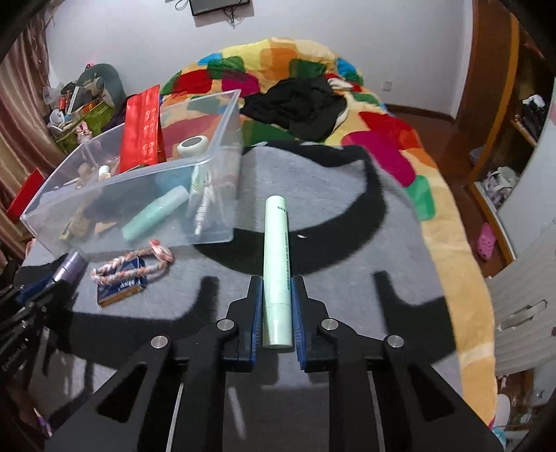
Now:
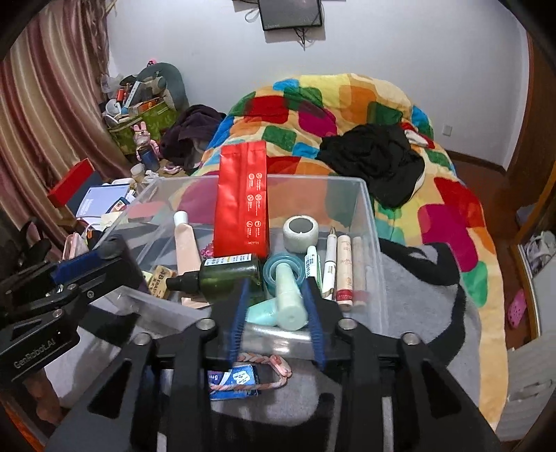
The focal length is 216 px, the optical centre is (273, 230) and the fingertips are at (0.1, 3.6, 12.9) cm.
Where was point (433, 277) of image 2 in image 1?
[334, 158]
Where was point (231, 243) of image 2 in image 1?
[131, 165]
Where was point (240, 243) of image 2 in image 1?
[138, 163]
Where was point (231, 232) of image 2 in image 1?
[132, 157]
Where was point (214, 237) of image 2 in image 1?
[120, 166]
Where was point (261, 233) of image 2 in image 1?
[154, 150]
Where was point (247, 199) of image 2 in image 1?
[144, 129]
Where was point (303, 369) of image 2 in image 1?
[188, 255]
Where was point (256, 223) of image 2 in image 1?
[150, 144]
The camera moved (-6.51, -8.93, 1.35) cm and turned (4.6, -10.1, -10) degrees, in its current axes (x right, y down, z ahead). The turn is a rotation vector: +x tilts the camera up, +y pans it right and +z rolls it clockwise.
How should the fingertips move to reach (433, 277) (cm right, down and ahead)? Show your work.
Match in image 1: (334, 158)
Lens distortion: too large to triangulate
Depth by eye ≈ 17.4 cm
Right of the camera ≈ 16.6 cm
Down from the camera ≈ 4.9 cm
Offset = (right, down, depth) - fingertips = (16.6, 4.9, 17.4) - (0.1, 3.6, 12.9) = (16.5, 1.3, 4.5) cm
Between the fingers? no
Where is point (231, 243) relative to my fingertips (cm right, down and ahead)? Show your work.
Match in image 1: (131, 165)
Lens distortion: too large to triangulate
Depth by eye ≈ 20.8 cm
Right of the camera = (x - centre x) * depth / focal length = (231 - 273) * 20.8 / 216 = -4.0 cm
Down from the camera = (y - centre y) * depth / focal length = (243 - 230) * 20.8 / 216 = 1.3 cm
Offset = (right, down, depth) - fingertips = (-4.0, 1.3, 20.8) - (0.1, 3.6, 12.9) = (-4.1, -2.3, 7.9) cm
Between the fingers? no
